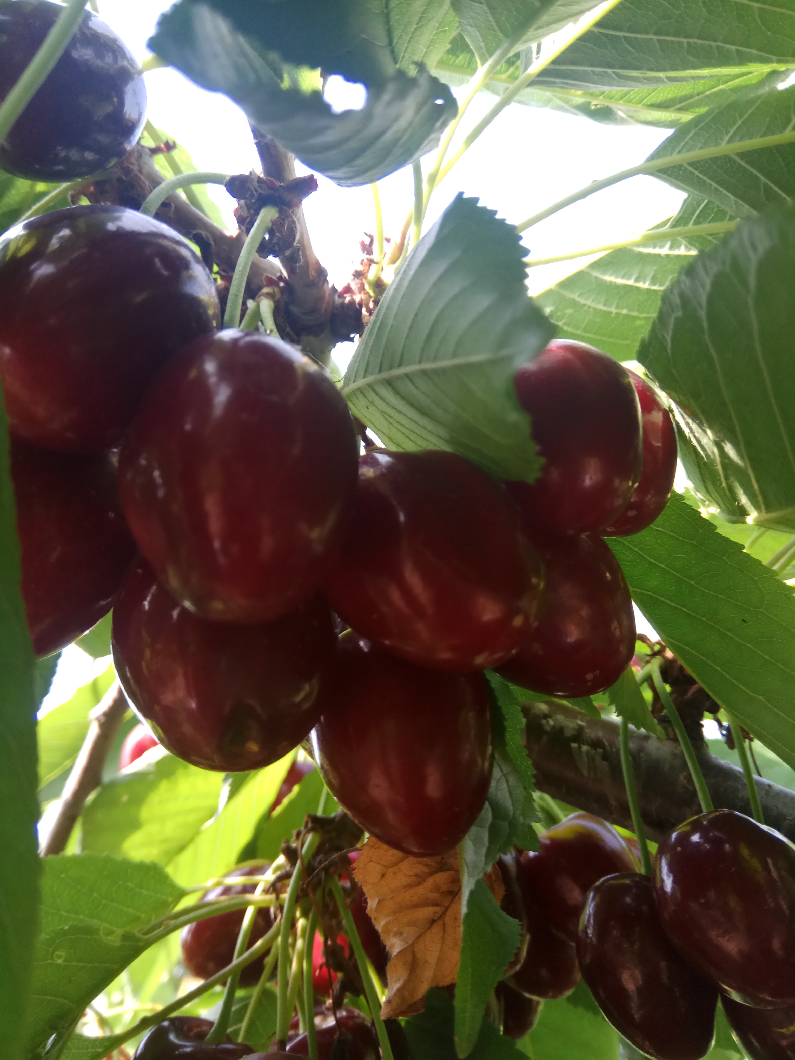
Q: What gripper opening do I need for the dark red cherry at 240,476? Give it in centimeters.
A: 2.2 cm.
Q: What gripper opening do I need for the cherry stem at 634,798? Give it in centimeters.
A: 0.2 cm.
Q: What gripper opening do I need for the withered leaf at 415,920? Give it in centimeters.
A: 2.3 cm.
